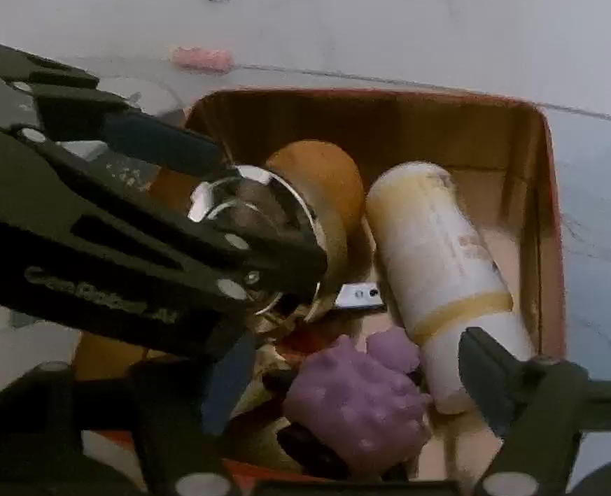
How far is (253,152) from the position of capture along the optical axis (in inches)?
11.73

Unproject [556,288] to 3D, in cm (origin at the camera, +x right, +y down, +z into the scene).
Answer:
(9.0, 1.6, 17.3)

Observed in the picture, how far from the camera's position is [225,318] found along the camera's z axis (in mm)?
113

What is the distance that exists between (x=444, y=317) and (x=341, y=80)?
0.222 meters

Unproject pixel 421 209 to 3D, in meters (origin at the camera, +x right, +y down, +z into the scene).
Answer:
(0.048, -0.016, 0.210)

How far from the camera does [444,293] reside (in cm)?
18.6

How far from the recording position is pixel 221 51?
0.380 m

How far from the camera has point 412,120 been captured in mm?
251

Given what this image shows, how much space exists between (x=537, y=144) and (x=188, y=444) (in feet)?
0.699

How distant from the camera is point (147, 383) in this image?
92 mm

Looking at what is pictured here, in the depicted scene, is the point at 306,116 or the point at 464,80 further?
the point at 464,80

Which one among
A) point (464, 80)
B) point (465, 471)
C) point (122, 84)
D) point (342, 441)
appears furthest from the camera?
point (122, 84)

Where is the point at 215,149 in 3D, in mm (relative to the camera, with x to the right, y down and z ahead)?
(-39, -41, 216)

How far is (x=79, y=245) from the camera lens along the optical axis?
94 mm

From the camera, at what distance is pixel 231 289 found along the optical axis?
0.374ft

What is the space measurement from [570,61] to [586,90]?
35 millimetres

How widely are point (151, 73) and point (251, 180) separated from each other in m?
0.255

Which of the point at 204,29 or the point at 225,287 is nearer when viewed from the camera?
the point at 225,287

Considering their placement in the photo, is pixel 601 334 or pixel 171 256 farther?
pixel 601 334

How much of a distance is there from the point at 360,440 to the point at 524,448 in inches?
4.02

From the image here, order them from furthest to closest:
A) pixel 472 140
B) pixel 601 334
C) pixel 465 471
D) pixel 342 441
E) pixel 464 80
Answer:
pixel 464 80, pixel 472 140, pixel 601 334, pixel 465 471, pixel 342 441

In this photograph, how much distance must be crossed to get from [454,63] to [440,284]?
8.58 inches

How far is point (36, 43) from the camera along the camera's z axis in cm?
49.4
